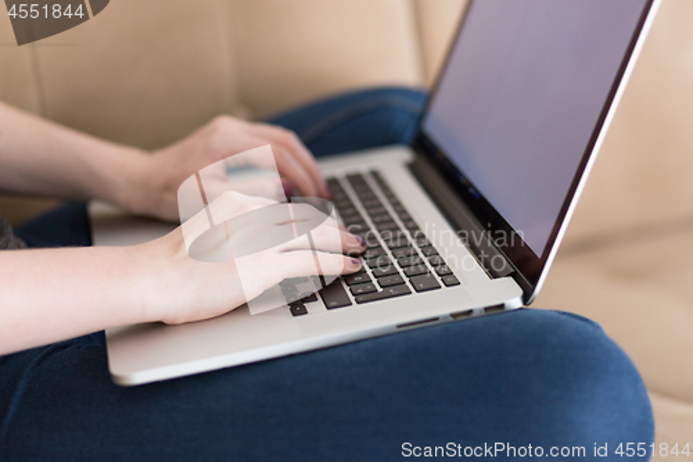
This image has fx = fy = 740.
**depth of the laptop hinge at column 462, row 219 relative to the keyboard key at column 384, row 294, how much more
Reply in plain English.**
The gap is 83 mm.

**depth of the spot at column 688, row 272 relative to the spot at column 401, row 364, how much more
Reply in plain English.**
The gap is 212 mm.

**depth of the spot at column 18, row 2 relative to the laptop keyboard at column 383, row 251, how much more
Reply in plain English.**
The gap is 171 mm.

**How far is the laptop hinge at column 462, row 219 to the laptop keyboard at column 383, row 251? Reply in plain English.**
Estimated: 67 mm.

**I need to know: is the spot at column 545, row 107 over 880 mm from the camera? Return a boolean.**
False

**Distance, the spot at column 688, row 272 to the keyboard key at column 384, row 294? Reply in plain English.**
I'd say 290 mm.

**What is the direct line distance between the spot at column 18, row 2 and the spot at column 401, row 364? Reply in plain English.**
About 497 mm, straight-line.

